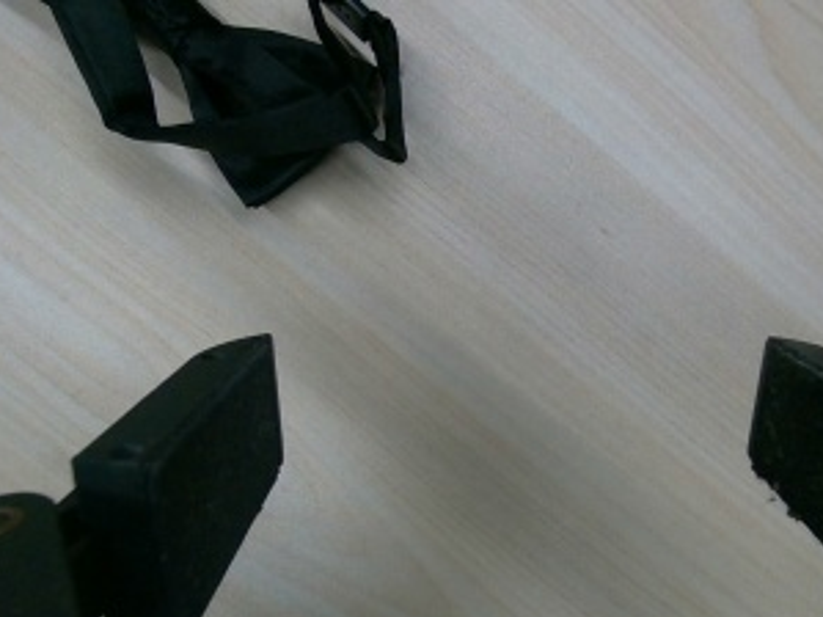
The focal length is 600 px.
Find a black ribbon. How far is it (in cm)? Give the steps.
Position in the image: (276, 75)
Endpoints: (97, 103), (400, 103)
Span in the image = 400 − 97 = 303 px
Physical span ≈ 6.8 cm
Distance = focal length × physical span ÷ span in the image = 600 × 6.8 ÷ 303 = 13.5 cm
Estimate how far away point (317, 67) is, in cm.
15.2
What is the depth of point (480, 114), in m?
0.17
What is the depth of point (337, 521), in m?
0.16
